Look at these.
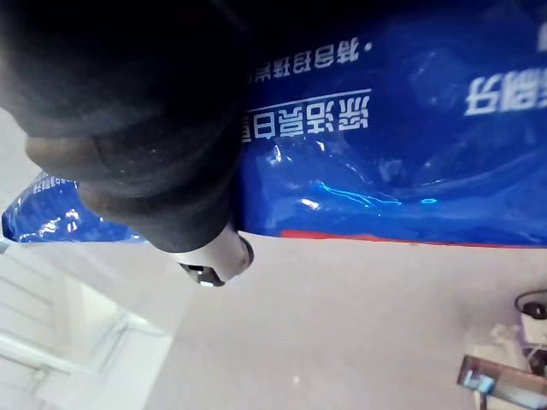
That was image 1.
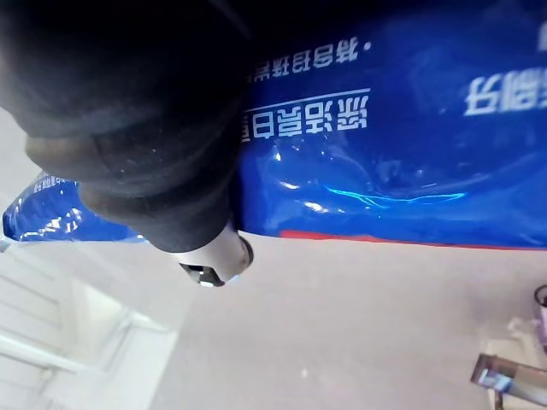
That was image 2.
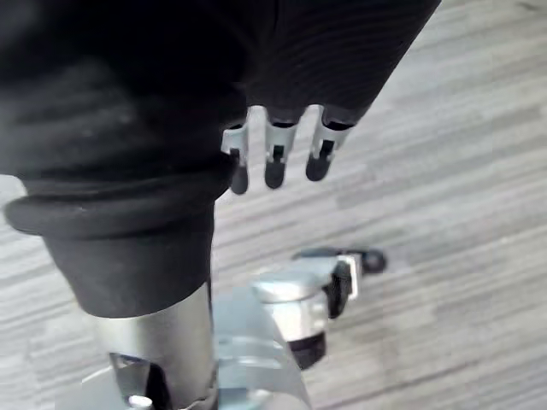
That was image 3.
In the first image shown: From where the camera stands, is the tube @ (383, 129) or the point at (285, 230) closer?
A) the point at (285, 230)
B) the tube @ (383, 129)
B) the tube @ (383, 129)
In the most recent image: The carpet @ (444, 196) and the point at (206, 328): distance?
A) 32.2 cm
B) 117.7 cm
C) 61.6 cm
C) 61.6 cm
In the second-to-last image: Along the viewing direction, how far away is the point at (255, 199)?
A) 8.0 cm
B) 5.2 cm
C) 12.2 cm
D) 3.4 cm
A) 8.0 cm
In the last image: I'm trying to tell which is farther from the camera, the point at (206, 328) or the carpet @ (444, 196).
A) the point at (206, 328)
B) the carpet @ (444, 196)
B) the carpet @ (444, 196)
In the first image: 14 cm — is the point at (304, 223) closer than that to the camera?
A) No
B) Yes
B) Yes
